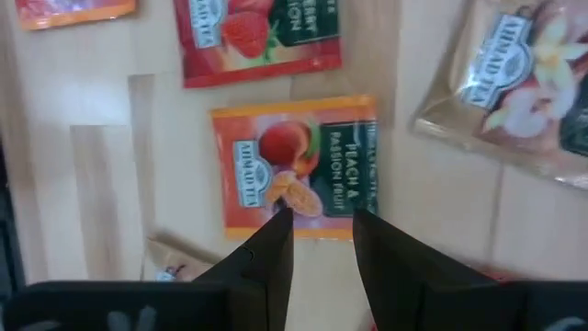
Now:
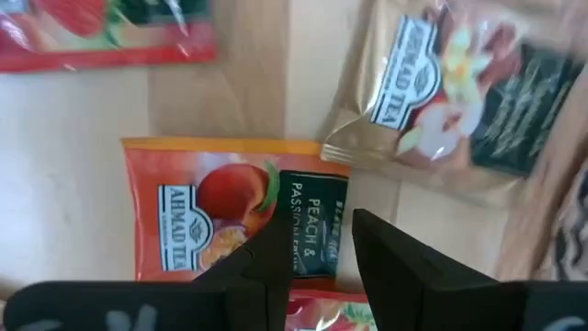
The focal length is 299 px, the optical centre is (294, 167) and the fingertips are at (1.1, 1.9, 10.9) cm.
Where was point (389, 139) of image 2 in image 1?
[476, 117]
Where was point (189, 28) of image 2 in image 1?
[323, 46]
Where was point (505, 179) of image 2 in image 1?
out of view
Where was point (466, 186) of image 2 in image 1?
[557, 167]
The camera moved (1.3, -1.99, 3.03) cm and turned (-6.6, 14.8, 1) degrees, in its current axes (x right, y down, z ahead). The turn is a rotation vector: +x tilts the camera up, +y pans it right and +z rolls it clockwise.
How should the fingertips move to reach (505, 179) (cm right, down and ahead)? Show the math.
Same point in image 1: out of view, so can't triangulate
Estimated depth ≈ 10.7 cm
Right of the camera = (x - centre x) · depth / focal length = (505 - 294) · 10.7 / 299 = 7.6 cm
Down from the camera = (y - centre y) · depth / focal length = (179 - 167) · 10.7 / 299 = 0.4 cm
Offset = (right, down, depth) - fingertips = (7.6, 0.4, 10.7) - (1.1, 1.9, 10.9) = (6.5, -1.5, -0.2) cm
Between the fingers? no
